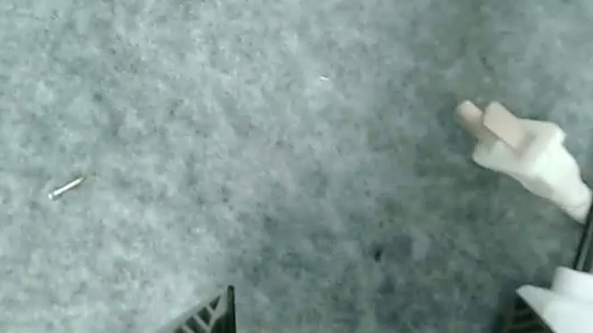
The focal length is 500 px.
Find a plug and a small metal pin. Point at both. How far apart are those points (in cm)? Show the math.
Plug: pixel (523, 148), depth ≈ 12.4 cm
Small metal pin: pixel (75, 181), depth ≈ 13.1 cm
Gap in the image plane ≈ 11.4 cm
Depth gap = 13.1 − 12.4 = 0.7 cm
Straight-line distance = √(gap in the image plane² + depth gap²) = √(11.4² + 0.7²) = 11.4 cm
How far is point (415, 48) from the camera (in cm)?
13.8
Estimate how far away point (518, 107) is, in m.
0.143
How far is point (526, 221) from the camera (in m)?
0.147
